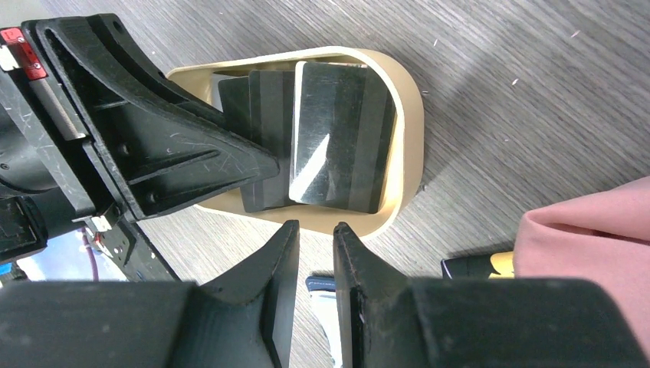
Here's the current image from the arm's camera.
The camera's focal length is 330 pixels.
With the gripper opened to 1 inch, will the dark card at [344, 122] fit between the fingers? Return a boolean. false
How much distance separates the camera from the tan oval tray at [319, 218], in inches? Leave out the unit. 8.1
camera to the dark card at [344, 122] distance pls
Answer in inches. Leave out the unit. 7.1
